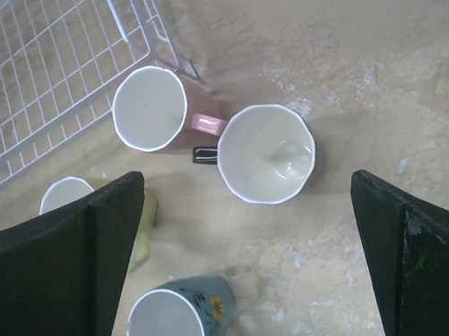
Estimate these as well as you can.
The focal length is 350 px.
The forward distance from the fingertips along the tool axis to the pink cup at pixel column 150, row 109 is 18.4 cm.
The side-to-side move that centers the gripper on the blue cup at pixel column 173, row 318 is 7.7 cm to the left.
Looking down the gripper's axis, the fingertips are behind the dark cup at pixel column 266, row 153 by 15.9 cm.
Measured left/right from the fingertips, the dark cup at pixel column 266, row 153 sits 2.0 cm to the right.
Distance from the fingertips to the yellow-green cup at pixel column 67, row 195: 29.8 cm.
With respect to the fingers, the pink cup at pixel column 150, row 109 is located on the left.
